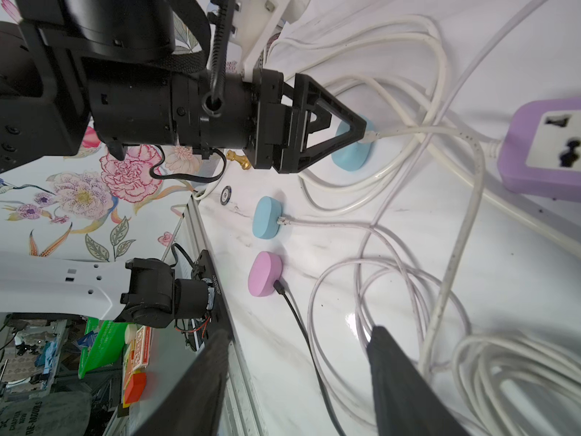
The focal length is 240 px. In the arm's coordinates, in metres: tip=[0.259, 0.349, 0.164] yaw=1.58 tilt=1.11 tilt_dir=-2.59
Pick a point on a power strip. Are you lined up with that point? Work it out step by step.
Power strip: at (573, 153)
Going straight down, the gripper lands at: (426, 338)
Offset right in the picture: about 0.105 m
Offset up in the picture: about 0.090 m
Picture right, in the arm's axes = (cos(yaw), sin(yaw)) = (cos(1.58), sin(1.58)) = (-0.009, 1.000)
Picture up, in the arm's axes = (-sin(yaw), cos(yaw)) = (-1.000, -0.009)
Move = offset right * picture right + offset up * picture up = 0.105 * (-0.009, 1.000) + 0.090 * (-1.000, -0.009) = (-0.091, 0.104) m
New position = tip + move = (0.259, 0.349) + (-0.091, 0.104) = (0.168, 0.453) m
Distance to move = sqrt((-0.091)^2 + 0.104^2) = 0.138 m
Lined up (within 0.02 m)? 0.138 >= 0.02, so no
